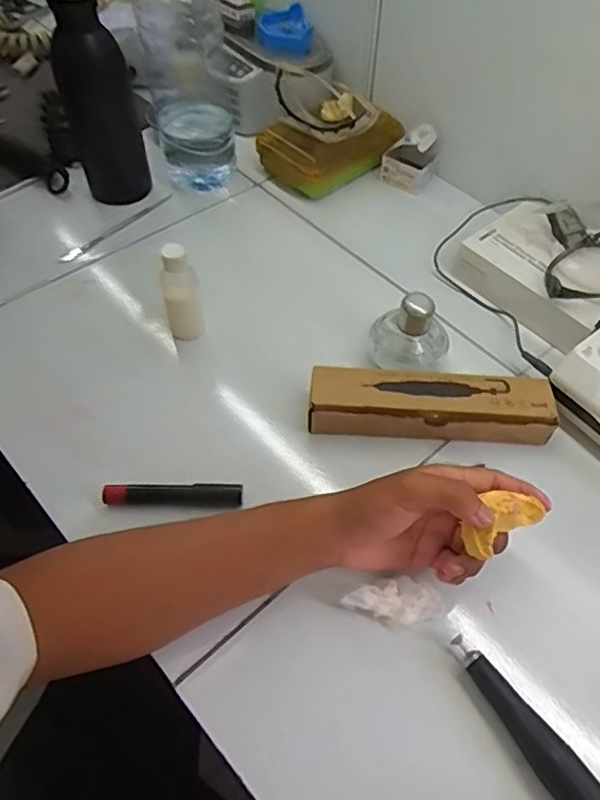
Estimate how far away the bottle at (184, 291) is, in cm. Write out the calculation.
Edge pixels: (173, 242), (185, 341)
Real size parallel to the image plane ≈ 9.0 cm
Apparent size = sqrt((185 - 173)^2 + (341 - 242)^2) = 100 px
Focal length ≈ 590 px
Depth = focal length * real size / apparent size = 590 * 9.0 / 100 = 53.1 cm
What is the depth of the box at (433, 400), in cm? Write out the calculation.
Edge pixels: (308, 399), (558, 413)
Real size parallel to the image plane ≈ 22.1 cm
Apparent size = sqrt((558 - 308)^2 + (413 - 399)^2) = 250 px
Depth = focal length * real size / apparent size = 590 * 22.1 / 250 = 52.2 cm
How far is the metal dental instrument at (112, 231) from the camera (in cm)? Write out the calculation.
Edge pixels: (59, 262), (171, 198)
Real size parallel to the image plane ≈ 14.7 cm
Apparent size = sqrt((171 - 59)^2 + (262 - 198)^2) = 129 px
Depth = focal length * real size / apparent size = 590 * 14.7 / 129 = 67.2 cm
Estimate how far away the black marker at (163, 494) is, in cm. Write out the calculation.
Edge pixels: (101, 493), (242, 496)
Real size parallel to the image plane ≈ 11.2 cm
Apparent size = sqrt((242 - 101)^2 + (496 - 493)^2) = 141 px
Depth = focal length * real size / apparent size = 590 * 11.2 / 141 = 46.9 cm
